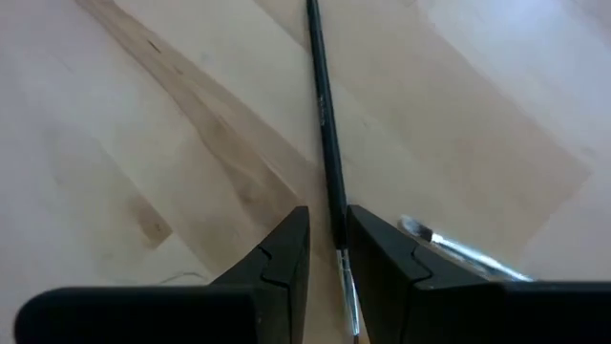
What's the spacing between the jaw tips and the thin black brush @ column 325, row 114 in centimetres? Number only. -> 4.4
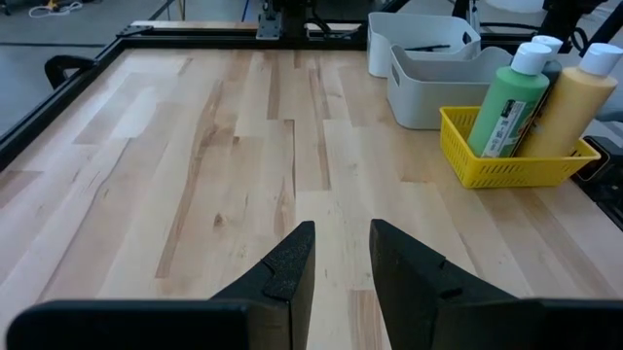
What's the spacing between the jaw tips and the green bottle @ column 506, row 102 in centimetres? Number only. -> 29.1
